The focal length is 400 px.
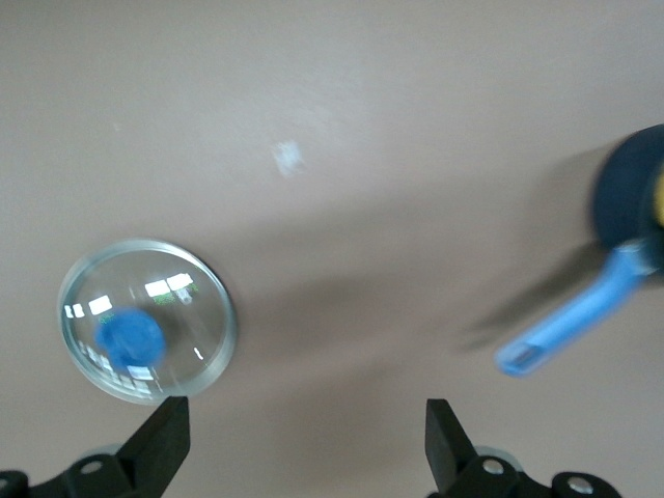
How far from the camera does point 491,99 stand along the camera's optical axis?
0.40 metres

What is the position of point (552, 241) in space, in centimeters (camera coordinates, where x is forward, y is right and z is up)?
(43.8, 23.8, 1.3)

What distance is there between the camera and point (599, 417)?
0.49 metres

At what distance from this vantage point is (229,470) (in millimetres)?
465

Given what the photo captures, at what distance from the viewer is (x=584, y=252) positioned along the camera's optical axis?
444 millimetres

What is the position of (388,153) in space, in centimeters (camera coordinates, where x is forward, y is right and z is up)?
(40.4, 5.4, 10.1)

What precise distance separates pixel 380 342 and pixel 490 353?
13.0cm

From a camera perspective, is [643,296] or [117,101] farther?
[643,296]

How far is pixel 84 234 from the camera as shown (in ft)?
1.30

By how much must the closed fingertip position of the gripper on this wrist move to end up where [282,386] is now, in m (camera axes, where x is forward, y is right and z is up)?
(0.284, -0.048, -0.086)

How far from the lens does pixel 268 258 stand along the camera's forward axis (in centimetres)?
41.7

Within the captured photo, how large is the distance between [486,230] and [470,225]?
19 mm

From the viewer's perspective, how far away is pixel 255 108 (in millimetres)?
385

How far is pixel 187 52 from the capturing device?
14.53 inches

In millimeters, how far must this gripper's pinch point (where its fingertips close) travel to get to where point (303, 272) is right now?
263

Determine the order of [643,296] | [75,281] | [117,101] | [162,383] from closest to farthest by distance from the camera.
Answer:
[117,101], [75,281], [162,383], [643,296]

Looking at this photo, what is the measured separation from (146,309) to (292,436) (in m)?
0.22

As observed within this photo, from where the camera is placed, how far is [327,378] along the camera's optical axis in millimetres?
451

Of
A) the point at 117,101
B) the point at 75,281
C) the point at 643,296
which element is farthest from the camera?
the point at 643,296

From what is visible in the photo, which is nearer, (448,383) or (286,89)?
(286,89)

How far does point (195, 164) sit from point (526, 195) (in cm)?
34.2

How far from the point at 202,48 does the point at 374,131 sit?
178 mm

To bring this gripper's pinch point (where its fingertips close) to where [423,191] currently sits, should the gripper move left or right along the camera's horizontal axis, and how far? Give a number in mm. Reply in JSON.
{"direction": "right", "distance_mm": 102}

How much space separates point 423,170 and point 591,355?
0.30 metres

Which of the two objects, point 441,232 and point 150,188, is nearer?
point 150,188

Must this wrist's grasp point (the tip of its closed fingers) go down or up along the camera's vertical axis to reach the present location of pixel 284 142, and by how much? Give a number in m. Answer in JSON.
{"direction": "up", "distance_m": 0.171}

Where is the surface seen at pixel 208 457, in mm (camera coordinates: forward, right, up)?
(460, -146, -234)
